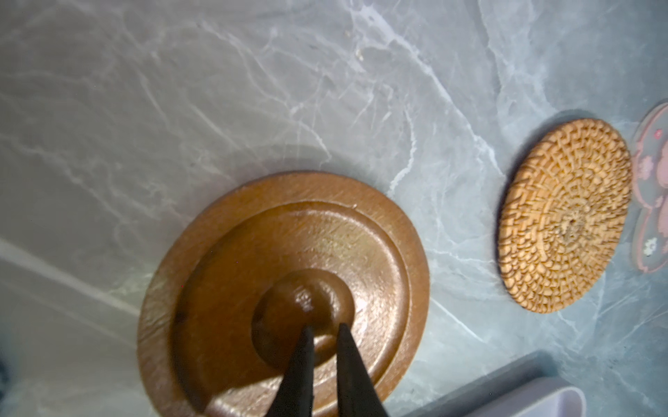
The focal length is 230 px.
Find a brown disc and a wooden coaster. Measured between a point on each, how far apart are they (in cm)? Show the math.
Brown disc: pixel (302, 251), depth ≈ 8.6 cm
Wooden coaster: pixel (569, 194), depth ≈ 13.1 cm
Difference across the image ≈ 14.6 cm
Depth difference = 13.1 - 8.6 = 4.5 cm
Straight-line distance = √(difference across the image² + depth difference²) = √(14.6² + 4.5²) = 15.3 cm
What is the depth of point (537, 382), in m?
0.15
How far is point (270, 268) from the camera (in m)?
0.08
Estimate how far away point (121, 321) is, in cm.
7.9
